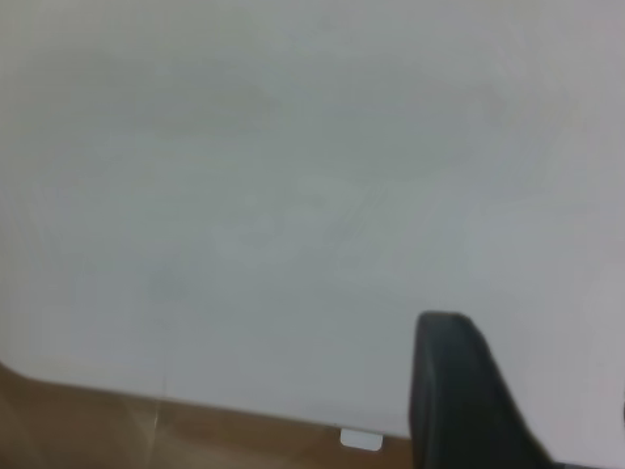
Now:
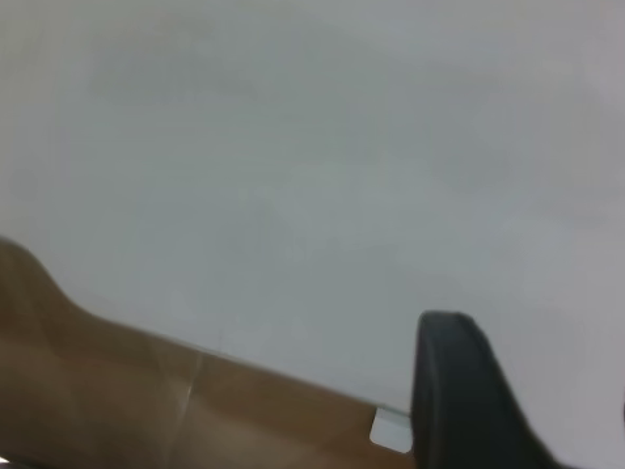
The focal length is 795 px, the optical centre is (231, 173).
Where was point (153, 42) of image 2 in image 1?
[57, 90]
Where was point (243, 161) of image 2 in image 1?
[162, 199]
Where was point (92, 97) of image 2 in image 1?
[1, 154]
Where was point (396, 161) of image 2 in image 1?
[313, 179]
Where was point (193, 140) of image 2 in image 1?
[110, 185]
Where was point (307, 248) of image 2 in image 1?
[237, 277]
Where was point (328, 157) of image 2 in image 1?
[246, 184]
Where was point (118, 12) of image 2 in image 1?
[17, 64]
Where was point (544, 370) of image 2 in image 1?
hidden
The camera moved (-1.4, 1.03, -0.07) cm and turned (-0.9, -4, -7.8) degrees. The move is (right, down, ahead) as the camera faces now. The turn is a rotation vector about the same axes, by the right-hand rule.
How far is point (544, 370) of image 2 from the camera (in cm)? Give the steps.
Same point in image 1: hidden, so can't triangulate
Depth ~ 38.9 cm
